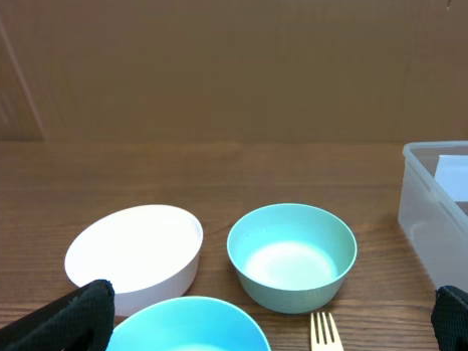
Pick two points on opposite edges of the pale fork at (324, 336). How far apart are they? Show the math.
Physical size ~ 2.4 cm
Opposite edges: (310, 338), (339, 335)
Apparent size = sqrt((339 - 310)**2 + (338 - 335)**2) = 29 px
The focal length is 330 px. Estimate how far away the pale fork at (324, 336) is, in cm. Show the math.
Depth = focal length * physical size / apparent size = 330 * 2.4 / 29 = 27.3 cm
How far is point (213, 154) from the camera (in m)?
0.573
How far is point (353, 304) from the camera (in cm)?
29.9
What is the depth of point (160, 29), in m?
0.514
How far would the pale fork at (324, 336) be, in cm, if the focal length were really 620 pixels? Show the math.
Depth = focal length * physical size / apparent size = 620 * 2.4 / 29 = 51.3 cm
